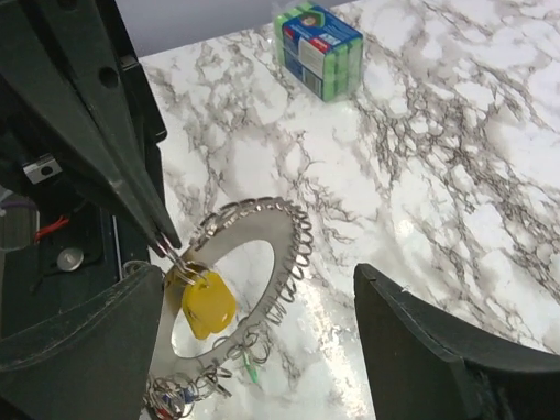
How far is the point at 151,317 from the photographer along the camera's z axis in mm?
132

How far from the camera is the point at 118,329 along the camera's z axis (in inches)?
4.12

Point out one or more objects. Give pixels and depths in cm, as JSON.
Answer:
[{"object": "green pack", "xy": [320, 39], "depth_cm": 54.5}]

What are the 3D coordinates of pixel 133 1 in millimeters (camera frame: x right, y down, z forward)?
(-217, -309, 637)

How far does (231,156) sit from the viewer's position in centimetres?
54.9

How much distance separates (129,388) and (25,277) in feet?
1.42

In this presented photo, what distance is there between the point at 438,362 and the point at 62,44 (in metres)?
0.18

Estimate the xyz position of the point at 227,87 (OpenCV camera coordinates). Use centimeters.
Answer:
(-7.6, -17.6, 62.3)

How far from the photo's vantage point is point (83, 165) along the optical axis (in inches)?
7.51

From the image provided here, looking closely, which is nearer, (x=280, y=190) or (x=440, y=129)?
(x=280, y=190)

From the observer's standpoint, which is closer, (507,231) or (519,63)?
(507,231)

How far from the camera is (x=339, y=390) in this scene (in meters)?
0.38

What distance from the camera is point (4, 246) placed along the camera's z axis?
498 millimetres

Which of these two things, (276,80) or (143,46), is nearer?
(276,80)

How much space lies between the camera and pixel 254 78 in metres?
0.63

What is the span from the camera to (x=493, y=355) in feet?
0.23

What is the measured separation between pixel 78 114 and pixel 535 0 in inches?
29.56

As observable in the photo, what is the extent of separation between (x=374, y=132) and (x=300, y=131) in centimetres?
9.4
